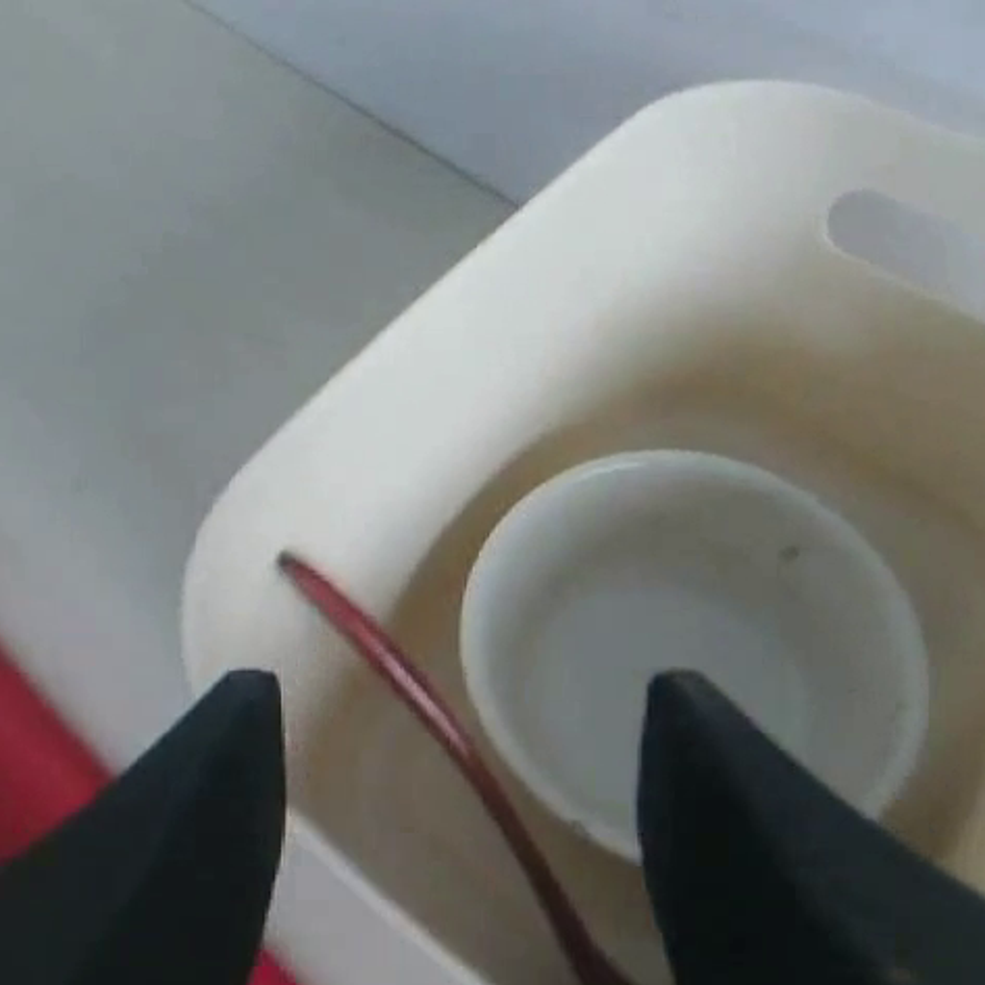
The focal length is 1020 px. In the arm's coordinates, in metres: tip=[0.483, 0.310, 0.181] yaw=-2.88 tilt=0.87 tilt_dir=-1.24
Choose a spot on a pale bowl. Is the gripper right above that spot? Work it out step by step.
Pale bowl: pixel (690, 638)
Spot straight below the gripper: (500, 916)
Offset right in the picture ≈ 0.063 m
Offset up in the picture ≈ 0.085 m
Picture right, in the arm's axes = (cos(yaw), sin(yaw)) = (cos(-2.88), sin(-2.88)) = (-0.966, -0.259)
Picture up, in the arm's axes = (-sin(yaw), cos(yaw)) = (0.259, -0.966)
Move = offset right * picture right + offset up * picture up = 0.063 * (-0.966, -0.259) + 0.085 * (0.259, -0.966) = (-0.039, -0.098) m
Target = tip + move = (0.483, 0.310) + (-0.039, -0.098) = (0.444, 0.212) m
Length of the move = sqrt((-0.039)^2 + (-0.098)^2) = 0.105 m
Lined up (within 0.02 m)? 0.105 >= 0.02, so no
